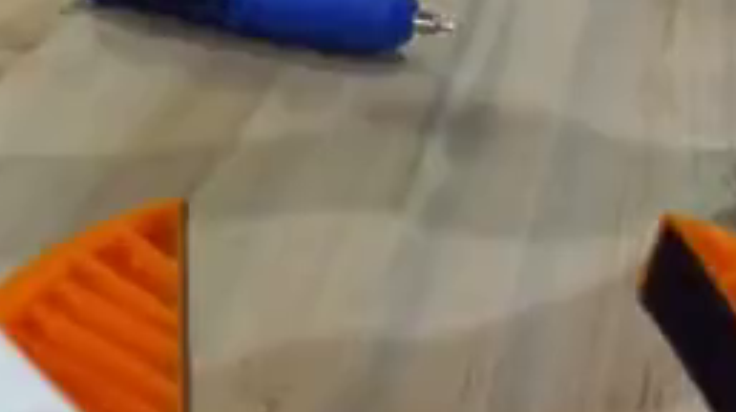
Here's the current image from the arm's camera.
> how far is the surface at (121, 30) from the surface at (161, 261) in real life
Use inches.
18.0 in
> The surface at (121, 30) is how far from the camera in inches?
23.6 in
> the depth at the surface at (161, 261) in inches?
6.7 in
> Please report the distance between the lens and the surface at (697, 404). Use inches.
16.3 in
